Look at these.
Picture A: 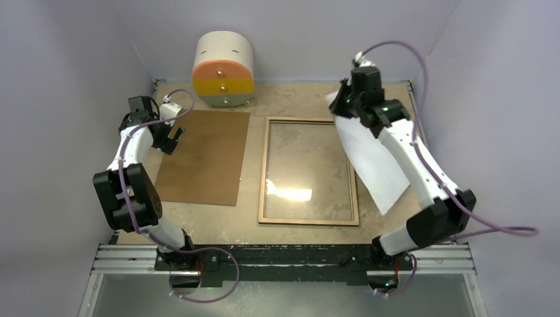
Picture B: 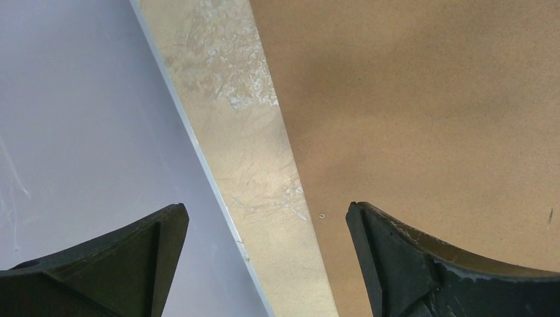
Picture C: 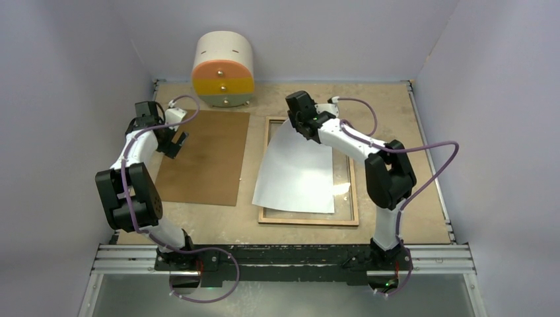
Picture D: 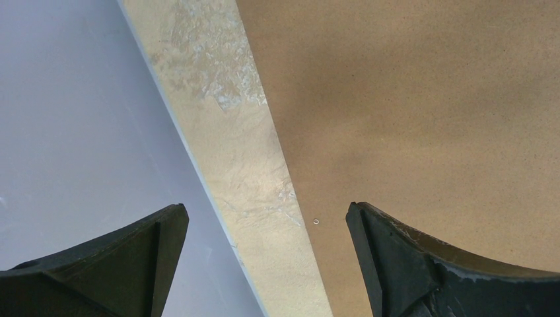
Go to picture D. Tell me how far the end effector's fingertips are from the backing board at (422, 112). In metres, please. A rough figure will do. 0.11
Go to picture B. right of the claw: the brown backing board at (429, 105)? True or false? true
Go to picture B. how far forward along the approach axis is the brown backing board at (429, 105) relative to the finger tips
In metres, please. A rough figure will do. 0.08
